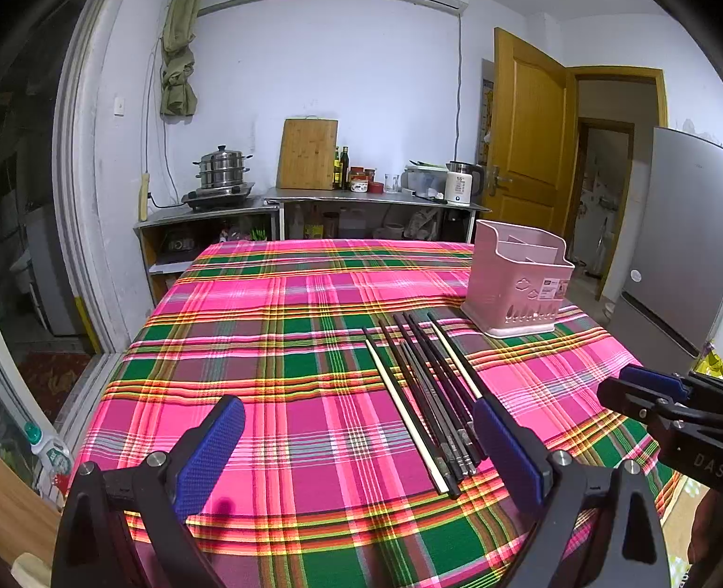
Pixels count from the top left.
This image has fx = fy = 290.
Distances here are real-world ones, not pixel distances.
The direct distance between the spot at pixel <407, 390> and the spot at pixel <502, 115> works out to 175.4 centimeters.
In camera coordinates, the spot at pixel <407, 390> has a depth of 27.2 centimeters.
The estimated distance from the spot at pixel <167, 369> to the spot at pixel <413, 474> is 27.2 centimeters.
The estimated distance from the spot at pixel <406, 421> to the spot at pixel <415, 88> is 195.3 centimeters.
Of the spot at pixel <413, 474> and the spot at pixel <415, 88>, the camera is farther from the spot at pixel <415, 88>.
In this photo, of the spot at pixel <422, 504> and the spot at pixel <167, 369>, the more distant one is the spot at pixel <167, 369>.
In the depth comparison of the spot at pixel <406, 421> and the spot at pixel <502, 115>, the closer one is the spot at pixel <406, 421>.
